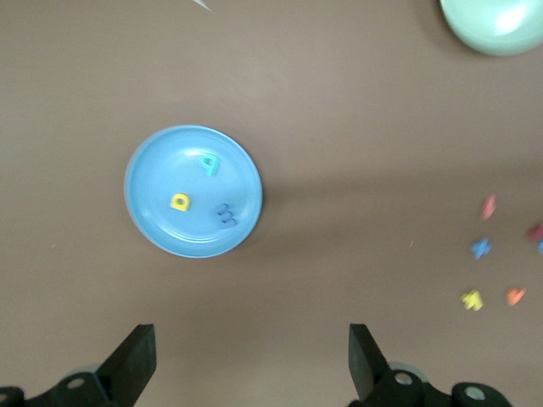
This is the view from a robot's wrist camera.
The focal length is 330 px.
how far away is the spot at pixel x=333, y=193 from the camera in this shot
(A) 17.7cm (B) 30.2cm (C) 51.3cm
(C)
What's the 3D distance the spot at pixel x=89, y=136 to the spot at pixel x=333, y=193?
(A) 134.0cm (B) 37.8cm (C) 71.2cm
(B)
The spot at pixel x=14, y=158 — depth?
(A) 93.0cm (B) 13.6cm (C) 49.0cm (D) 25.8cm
(C)
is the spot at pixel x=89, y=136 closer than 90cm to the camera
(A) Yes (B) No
(A)
